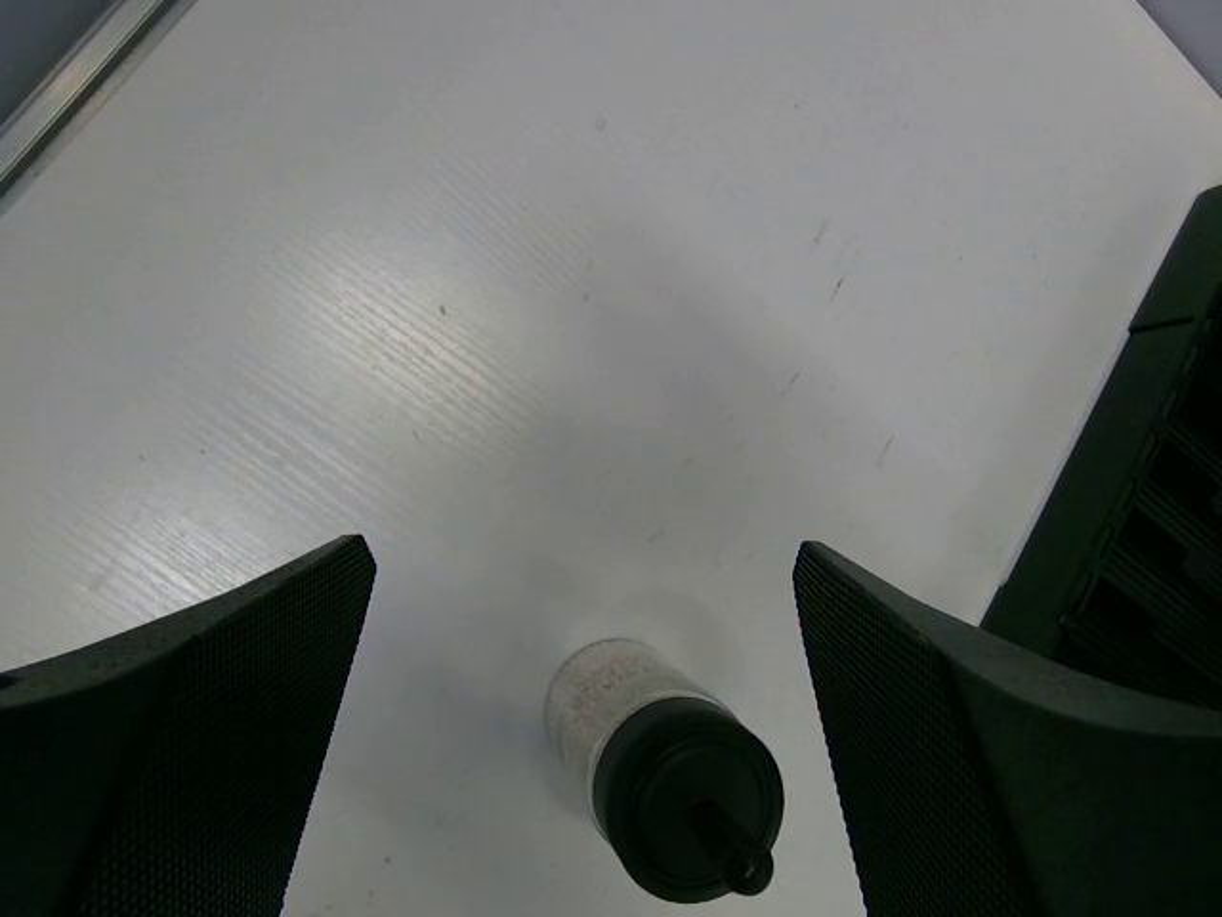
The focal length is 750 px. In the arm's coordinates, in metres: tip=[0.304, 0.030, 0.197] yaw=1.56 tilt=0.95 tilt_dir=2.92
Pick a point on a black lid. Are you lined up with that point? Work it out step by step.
Black lid: pixel (690, 797)
Where the gripper would land, going straight down: (480, 519)
Error right in the picture ≈ 0.057 m
Error up in the picture ≈ -0.085 m
Picture right, in the arm's axes = (cos(yaw), sin(yaw)) = (cos(1.56), sin(1.56)) = (0.011, 1.000)
Picture up, in the arm's axes = (-sin(yaw), cos(yaw)) = (-1.000, 0.011)
Move = error right × picture right + error up × picture up = 0.057 × (0.011, 1.000) + (-0.085) × (-1.000, 0.011) = (0.086, 0.056) m
Goal = tip + move = (0.304, 0.030) + (0.086, 0.056) = (0.390, 0.086) m
Length of the move = √(0.086² + 0.056²) = 0.103 m
Lined up (within 0.02 m)? 0.103 ≥ 0.02, so no
